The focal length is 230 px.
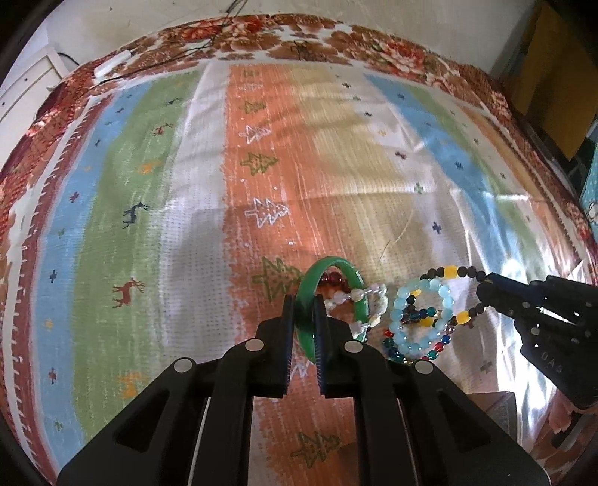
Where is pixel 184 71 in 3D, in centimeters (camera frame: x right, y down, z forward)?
(-26.8, -39.5, 35.4)

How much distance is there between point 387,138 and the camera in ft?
1.002

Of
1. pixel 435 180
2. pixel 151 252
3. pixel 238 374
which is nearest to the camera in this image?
pixel 238 374

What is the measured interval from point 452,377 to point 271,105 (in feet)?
1.396

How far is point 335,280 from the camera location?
19.1 centimetres

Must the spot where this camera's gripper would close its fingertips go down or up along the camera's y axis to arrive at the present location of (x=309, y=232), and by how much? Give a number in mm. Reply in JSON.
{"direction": "up", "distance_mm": 48}

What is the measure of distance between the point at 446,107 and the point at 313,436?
29.07 inches

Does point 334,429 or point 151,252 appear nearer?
point 334,429

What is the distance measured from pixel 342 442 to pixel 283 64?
2.088 feet

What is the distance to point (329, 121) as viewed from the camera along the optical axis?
305 millimetres

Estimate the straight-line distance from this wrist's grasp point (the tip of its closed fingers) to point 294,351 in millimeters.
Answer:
60

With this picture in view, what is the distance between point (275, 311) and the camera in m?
0.179

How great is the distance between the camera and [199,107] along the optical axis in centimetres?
28.9

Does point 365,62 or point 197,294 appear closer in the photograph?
point 197,294

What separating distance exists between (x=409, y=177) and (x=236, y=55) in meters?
0.518

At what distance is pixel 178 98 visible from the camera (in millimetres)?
299

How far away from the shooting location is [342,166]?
26.2cm

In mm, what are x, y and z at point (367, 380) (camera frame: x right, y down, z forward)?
(20, 41, 61)

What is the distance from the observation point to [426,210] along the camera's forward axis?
24.9cm

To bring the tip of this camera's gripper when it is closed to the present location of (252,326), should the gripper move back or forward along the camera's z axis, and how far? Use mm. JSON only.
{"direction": "forward", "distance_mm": 39}

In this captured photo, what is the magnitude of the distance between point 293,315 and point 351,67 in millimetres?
624

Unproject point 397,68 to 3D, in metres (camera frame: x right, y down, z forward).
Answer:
(0.299, -0.566, 0.520)

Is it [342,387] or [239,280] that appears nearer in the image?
[342,387]

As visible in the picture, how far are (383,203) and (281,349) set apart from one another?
0.210m

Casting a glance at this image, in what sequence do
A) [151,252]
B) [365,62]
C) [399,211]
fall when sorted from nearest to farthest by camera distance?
[151,252] < [399,211] < [365,62]

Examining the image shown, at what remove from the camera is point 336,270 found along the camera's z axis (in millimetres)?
199

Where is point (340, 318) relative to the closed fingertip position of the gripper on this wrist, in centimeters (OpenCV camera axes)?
(3.1, 2.4, 5.1)
